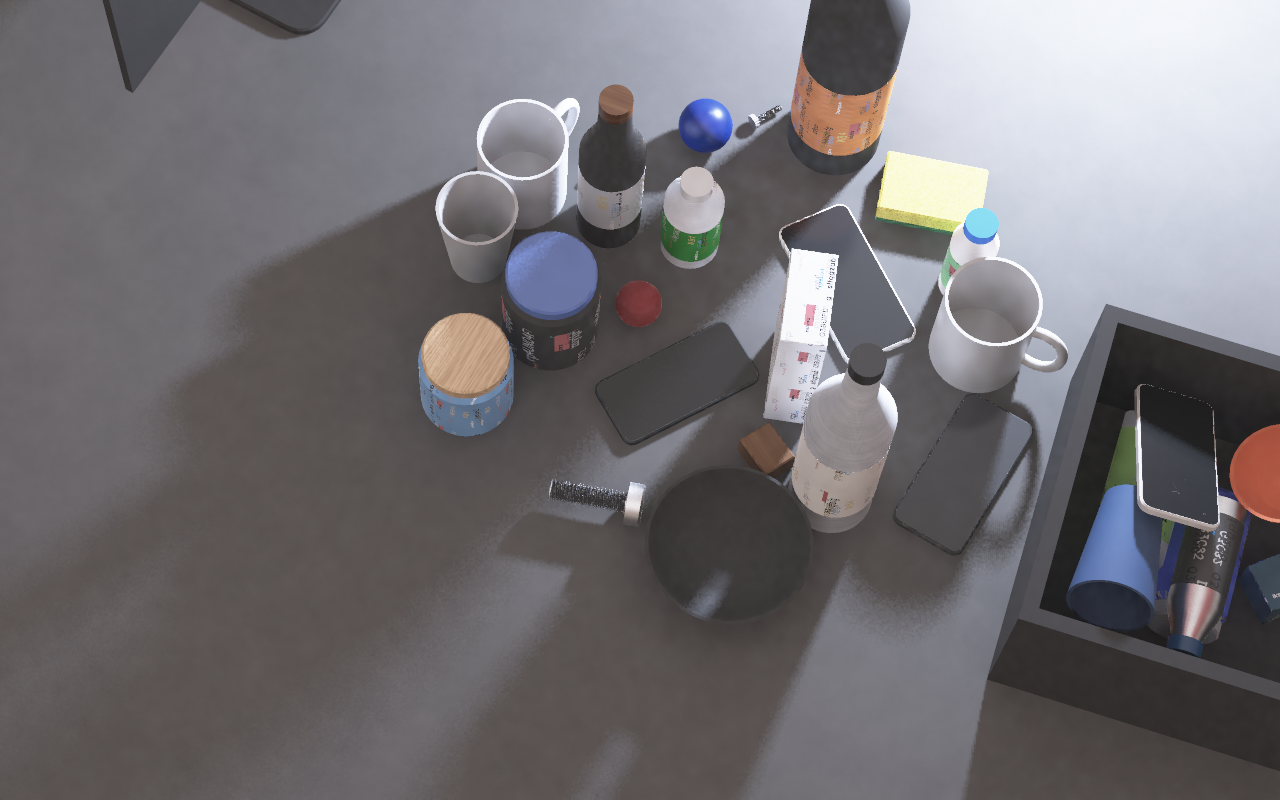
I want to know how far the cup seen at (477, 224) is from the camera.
roughly 8.6 ft
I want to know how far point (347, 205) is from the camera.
roughly 8.7 ft
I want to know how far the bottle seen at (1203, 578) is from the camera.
roughly 7.9 ft
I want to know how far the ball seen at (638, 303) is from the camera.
roughly 8.4 ft
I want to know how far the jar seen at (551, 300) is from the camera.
roughly 8.1 ft
